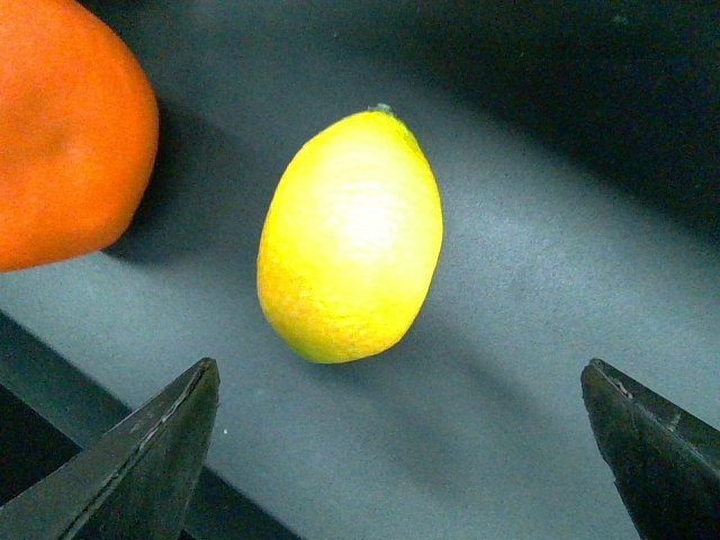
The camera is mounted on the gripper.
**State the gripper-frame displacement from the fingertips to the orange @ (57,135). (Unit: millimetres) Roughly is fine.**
Left: 94 millimeters, up: 41 millimeters and forward: 53 millimeters

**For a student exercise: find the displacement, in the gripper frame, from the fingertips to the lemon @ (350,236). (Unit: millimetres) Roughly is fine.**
Left: 11 millimeters, up: 17 millimeters and forward: 37 millimeters

